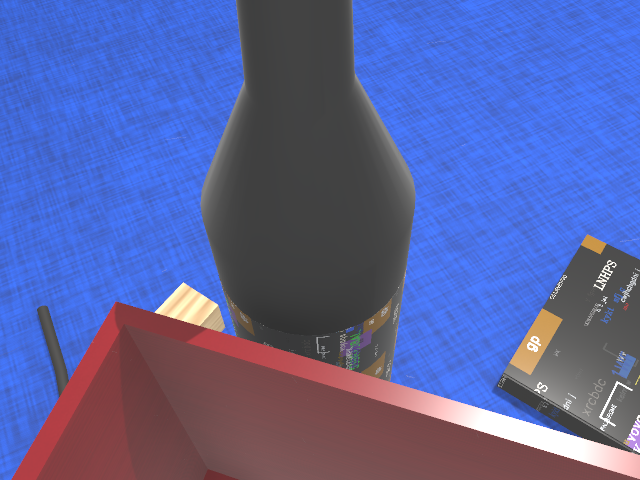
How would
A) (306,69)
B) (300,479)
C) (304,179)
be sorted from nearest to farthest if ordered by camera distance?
(306,69) < (304,179) < (300,479)

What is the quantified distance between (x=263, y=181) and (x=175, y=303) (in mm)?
215

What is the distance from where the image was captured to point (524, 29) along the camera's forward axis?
0.572 meters

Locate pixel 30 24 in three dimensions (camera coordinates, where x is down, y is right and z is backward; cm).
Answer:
(-19.8, -26.6, -59.8)

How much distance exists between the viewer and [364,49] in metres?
0.563

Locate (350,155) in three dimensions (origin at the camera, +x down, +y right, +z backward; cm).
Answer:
(-2.5, 0.9, -19.0)

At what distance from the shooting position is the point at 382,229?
0.685 feet

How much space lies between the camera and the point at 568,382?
1.191 ft

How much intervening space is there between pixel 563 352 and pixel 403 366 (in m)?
0.092

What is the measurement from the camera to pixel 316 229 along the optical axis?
198 mm

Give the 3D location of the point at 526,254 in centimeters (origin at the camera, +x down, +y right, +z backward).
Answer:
(1.0, 13.8, -43.5)

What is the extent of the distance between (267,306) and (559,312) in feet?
0.755

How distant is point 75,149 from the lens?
19.83 inches

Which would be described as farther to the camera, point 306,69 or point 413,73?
point 413,73

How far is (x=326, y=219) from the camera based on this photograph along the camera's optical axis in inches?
7.76

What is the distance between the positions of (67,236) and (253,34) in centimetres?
33.7

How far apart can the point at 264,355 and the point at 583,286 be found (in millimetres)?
259

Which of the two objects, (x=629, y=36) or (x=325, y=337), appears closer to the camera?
(x=325, y=337)

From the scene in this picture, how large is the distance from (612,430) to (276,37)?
0.960ft

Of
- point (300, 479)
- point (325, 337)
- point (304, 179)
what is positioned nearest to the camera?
point (304, 179)

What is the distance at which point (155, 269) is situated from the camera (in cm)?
43.7

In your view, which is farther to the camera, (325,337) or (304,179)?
(325,337)

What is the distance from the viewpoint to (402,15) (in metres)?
0.589
